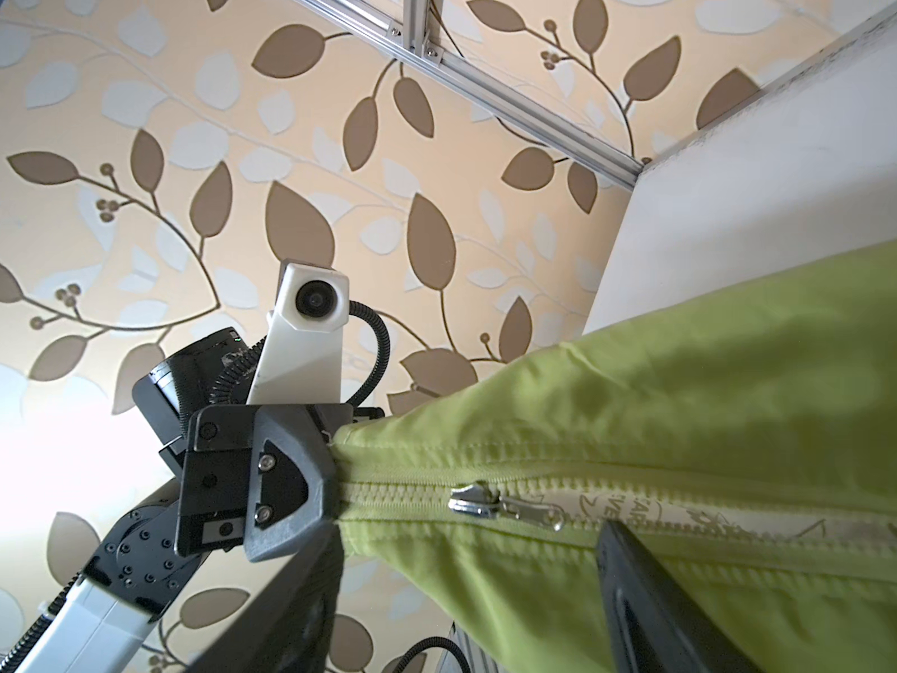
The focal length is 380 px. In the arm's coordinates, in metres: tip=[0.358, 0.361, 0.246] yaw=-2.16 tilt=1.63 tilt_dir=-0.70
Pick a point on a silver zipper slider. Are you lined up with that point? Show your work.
Silver zipper slider: at (476, 501)
Where the gripper would land if lowered vertically: right of the image
Error right in the image ~ -0.008 m
Error up in the image ~ 0.024 m
Image right, in the arm's axes = (cos(yaw), sin(yaw)) = (cos(-2.16), sin(-2.16)) = (-0.556, -0.831)
Image up, in the arm's axes = (-sin(yaw), cos(yaw)) = (0.831, -0.556)
Move = error right * image right + error up * image up = -0.008 * (-0.556, -0.831) + 0.024 * (0.831, -0.556) = (0.024, -0.007) m
Goal = tip + move = (0.358, 0.361) + (0.024, -0.007) = (0.382, 0.354) m
Length of the move = sqrt(0.024**2 + (-0.007)**2) = 0.025 m
Lined up (within 0.02 m)? 0.025 >= 0.02, so no
